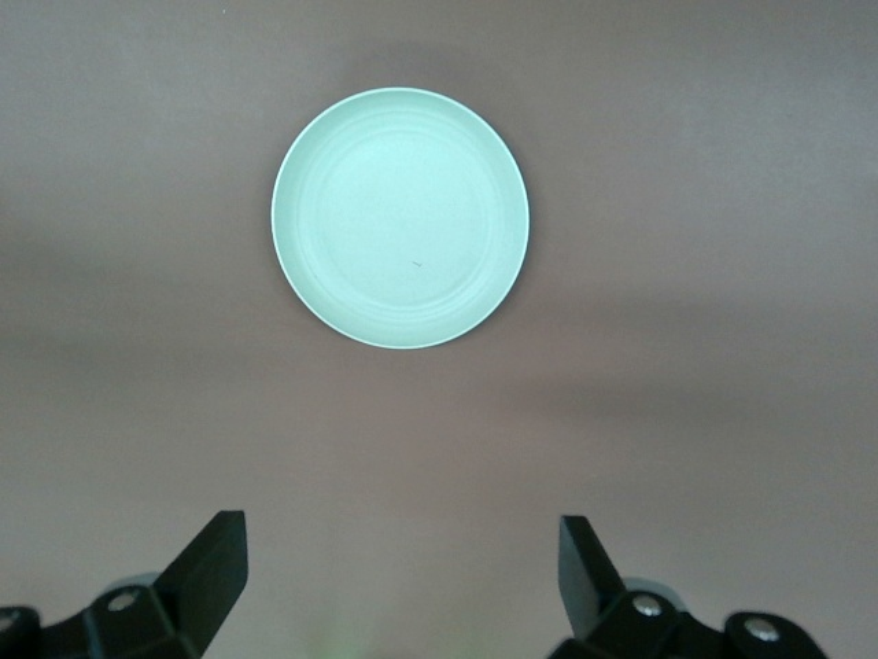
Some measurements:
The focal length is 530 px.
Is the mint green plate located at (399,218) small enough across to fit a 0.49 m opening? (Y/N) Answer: Y
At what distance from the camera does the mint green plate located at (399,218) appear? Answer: 0.486 m
